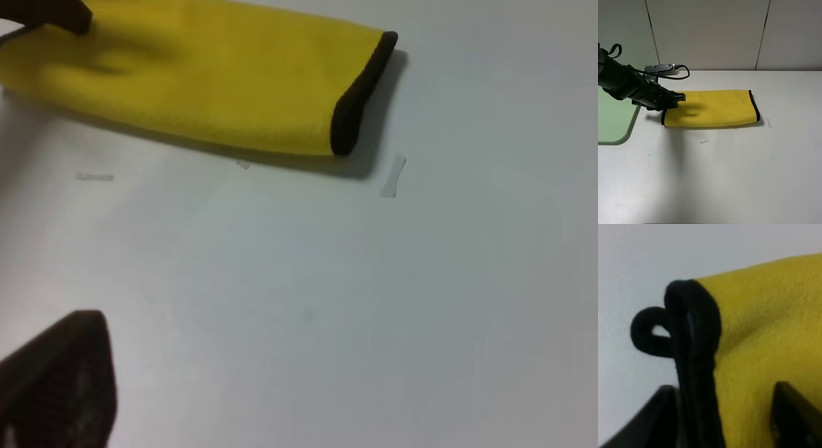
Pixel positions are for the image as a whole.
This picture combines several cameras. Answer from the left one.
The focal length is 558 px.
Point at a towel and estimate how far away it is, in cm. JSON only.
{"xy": [204, 68], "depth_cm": 51.0}
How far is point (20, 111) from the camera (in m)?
0.50
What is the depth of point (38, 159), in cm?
46.4
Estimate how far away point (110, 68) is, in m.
0.51
